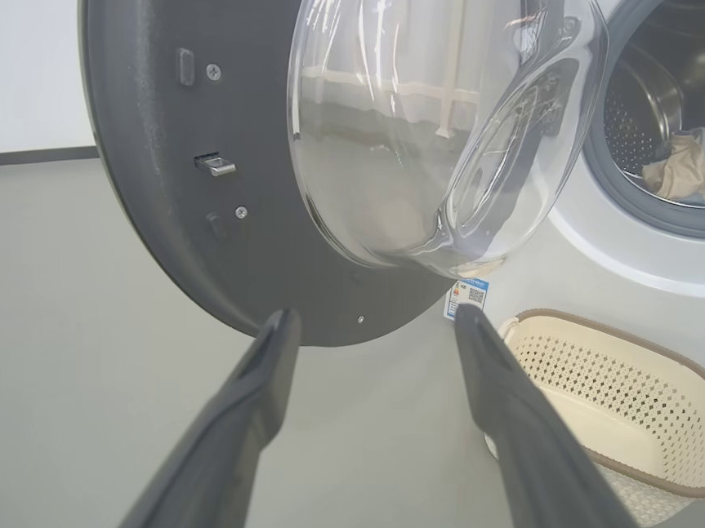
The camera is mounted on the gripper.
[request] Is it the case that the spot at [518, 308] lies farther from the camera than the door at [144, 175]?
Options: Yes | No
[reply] Yes
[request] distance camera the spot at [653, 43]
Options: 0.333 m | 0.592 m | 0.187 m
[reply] 0.592 m
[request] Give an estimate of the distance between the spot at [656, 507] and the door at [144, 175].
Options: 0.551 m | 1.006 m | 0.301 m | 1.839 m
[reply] 0.551 m
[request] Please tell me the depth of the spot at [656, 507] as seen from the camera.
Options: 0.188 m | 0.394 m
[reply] 0.394 m
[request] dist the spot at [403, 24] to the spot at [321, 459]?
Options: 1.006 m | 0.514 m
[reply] 0.514 m
